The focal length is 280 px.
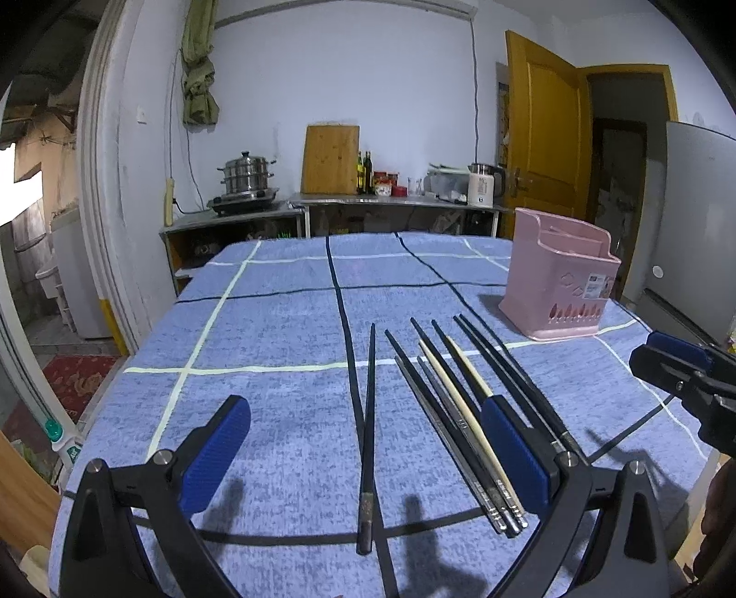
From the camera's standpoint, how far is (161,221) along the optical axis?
104.0cm

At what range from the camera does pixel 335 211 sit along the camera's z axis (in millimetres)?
1530

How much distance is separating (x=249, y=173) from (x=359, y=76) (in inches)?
36.26

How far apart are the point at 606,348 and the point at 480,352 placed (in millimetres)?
194

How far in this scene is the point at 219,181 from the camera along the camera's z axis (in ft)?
4.666

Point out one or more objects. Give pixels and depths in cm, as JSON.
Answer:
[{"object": "single dark chopstick", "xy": [367, 428], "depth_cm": 19.2}, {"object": "chopsticks", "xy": [460, 405], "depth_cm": 20.9}, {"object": "blue checked cloth", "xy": [276, 331], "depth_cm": 29.6}]

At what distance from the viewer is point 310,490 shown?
0.147m

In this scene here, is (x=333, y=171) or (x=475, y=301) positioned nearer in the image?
(x=475, y=301)

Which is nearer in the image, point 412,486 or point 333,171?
point 412,486

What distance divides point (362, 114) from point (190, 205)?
3.748ft

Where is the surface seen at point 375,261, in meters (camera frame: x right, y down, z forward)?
(0.021, -0.099, 0.502)

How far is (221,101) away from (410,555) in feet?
6.483

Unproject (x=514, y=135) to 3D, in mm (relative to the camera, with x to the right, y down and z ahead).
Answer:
(867, -1043, 1216)

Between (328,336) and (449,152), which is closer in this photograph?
(328,336)

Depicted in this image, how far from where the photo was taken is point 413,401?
21.7cm

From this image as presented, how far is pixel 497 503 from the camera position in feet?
0.435

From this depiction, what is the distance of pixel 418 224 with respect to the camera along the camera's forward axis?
5.558 feet

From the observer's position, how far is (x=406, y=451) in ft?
0.573
